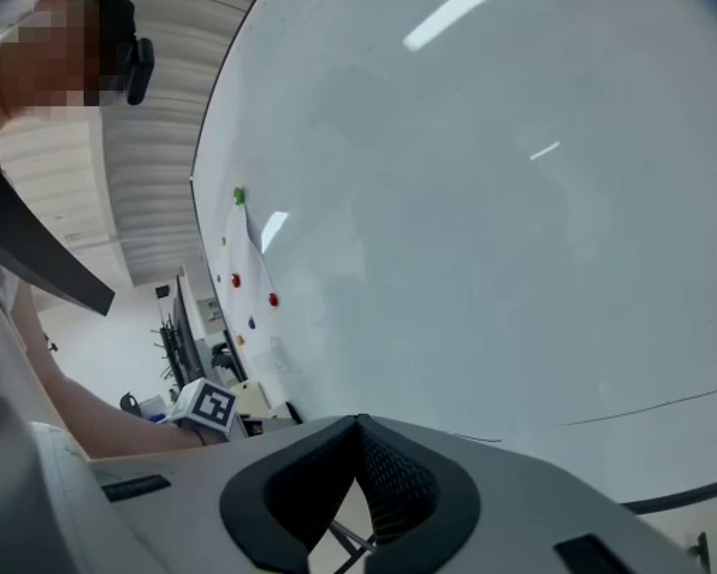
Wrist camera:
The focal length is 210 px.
Operator: Find the depth of the spot at pixel (342,172).
[A] 390 mm
[B] 46 mm
[C] 94 mm
[D] 192 mm
Robot: D
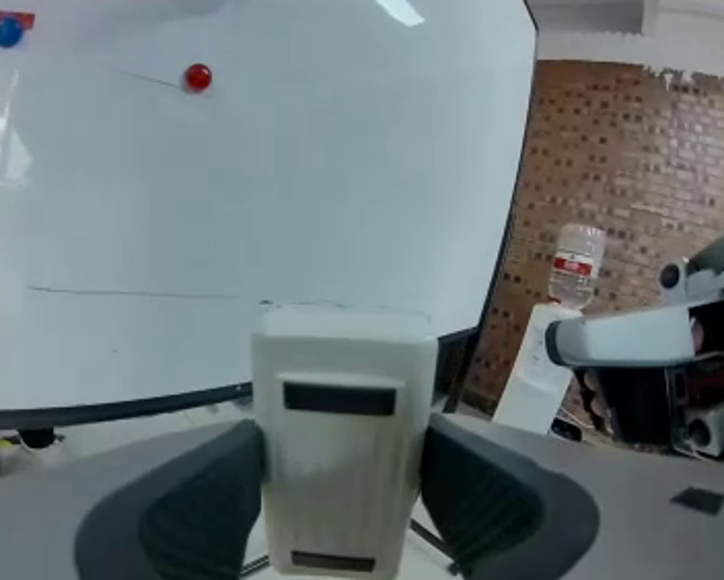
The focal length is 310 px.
Operator: Find the depth of the spot at pixel (453,66).
[A] 2224 mm
[B] 4822 mm
[C] 473 mm
[D] 1026 mm
Robot: C
